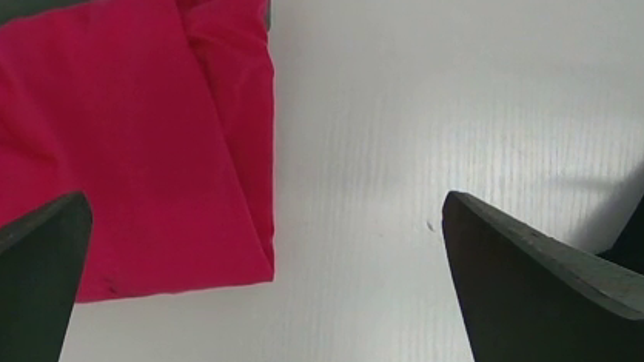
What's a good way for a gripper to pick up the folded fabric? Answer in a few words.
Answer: Pinch a folded edge gently.
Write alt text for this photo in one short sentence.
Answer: A folded reddish-pink cloth lies on a white surface, with dark gripper fingers at the sides.
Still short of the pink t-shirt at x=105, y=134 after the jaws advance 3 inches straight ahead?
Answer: Yes
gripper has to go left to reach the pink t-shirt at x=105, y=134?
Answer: Yes
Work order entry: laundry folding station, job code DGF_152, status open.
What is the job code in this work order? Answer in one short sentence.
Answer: The job code is DGF_152.
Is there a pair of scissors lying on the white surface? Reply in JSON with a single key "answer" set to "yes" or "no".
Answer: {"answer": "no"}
